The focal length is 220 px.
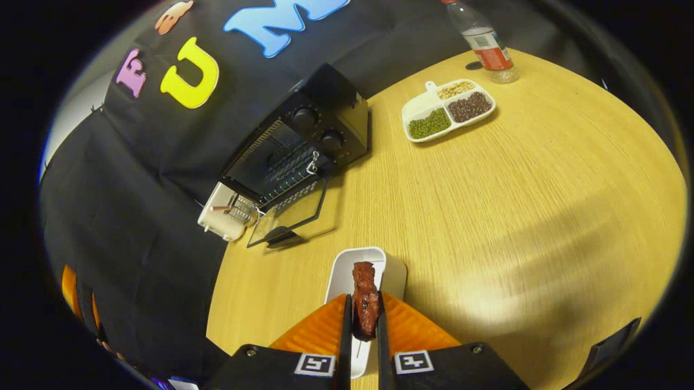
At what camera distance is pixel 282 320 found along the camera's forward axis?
0.929 ft

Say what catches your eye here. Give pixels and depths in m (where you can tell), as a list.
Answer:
- white dish [342, 275]
- table [501, 214]: 0.162 m

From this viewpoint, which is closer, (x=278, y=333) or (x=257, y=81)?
(x=278, y=333)

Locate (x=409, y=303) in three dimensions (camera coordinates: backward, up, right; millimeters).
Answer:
(-175, -115, 57)

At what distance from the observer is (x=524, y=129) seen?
0.598 feet

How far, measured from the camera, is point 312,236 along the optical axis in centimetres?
35.7

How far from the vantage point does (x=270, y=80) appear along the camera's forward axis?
1.887 ft

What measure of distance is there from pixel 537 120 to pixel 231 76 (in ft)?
2.674

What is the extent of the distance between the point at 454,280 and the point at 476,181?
118mm

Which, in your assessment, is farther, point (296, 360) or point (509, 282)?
point (509, 282)

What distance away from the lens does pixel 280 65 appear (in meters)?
0.533

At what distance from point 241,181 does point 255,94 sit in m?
0.372

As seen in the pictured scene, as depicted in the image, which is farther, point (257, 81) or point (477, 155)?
point (257, 81)

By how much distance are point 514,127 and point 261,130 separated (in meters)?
0.371

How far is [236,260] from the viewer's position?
593 mm

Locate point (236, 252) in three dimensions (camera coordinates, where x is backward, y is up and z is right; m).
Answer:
(-0.641, -0.210, -0.374)

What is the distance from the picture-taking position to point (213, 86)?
58.1 centimetres

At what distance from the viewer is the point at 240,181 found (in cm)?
48.2
